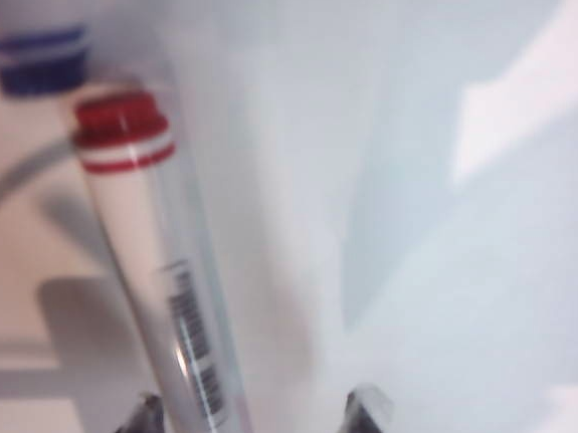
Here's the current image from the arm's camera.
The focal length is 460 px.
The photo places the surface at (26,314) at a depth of 11 centimetres.
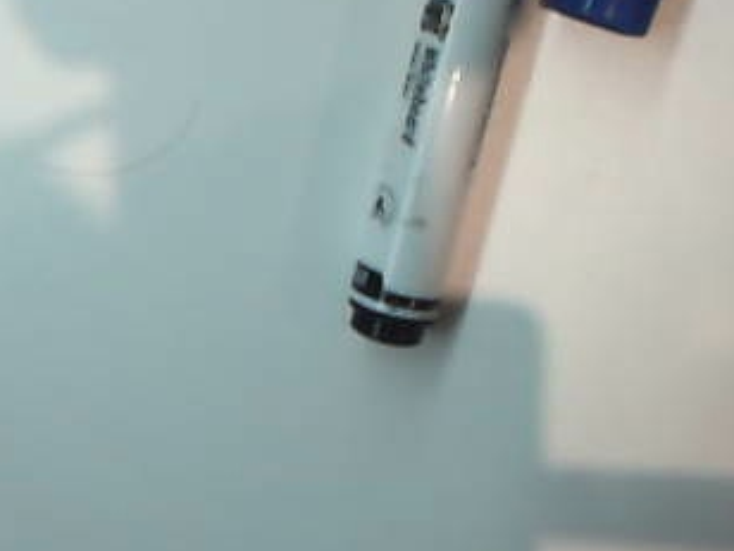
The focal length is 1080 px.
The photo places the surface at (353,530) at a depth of 20 centimetres.
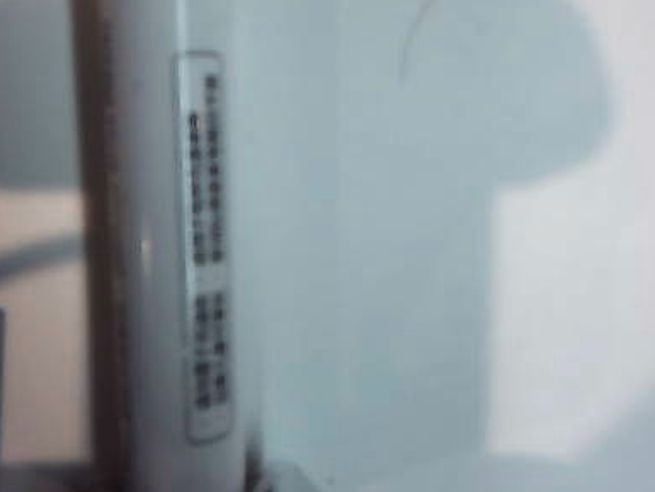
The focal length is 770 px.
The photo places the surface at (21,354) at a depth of 10 centimetres.
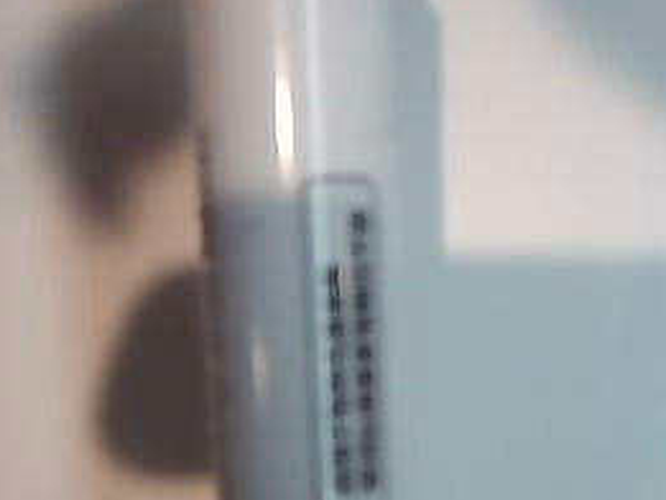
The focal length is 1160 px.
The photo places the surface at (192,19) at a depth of 9 centimetres.
